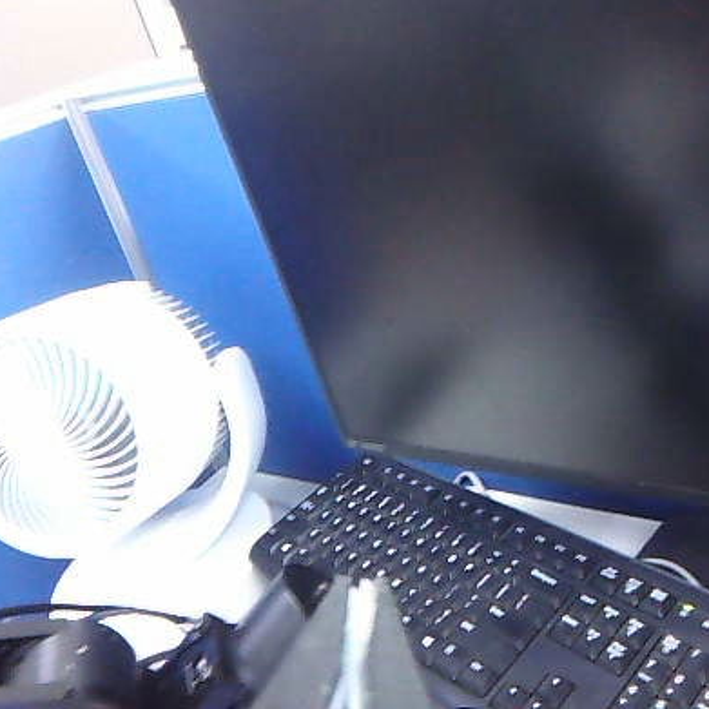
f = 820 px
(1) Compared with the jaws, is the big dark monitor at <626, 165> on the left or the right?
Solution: right
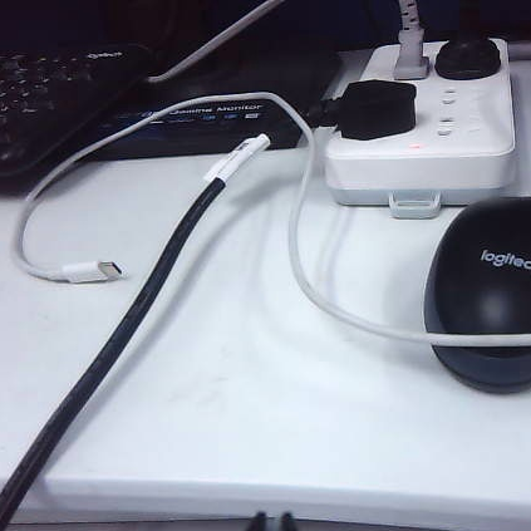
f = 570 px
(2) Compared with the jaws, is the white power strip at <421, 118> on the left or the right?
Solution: right
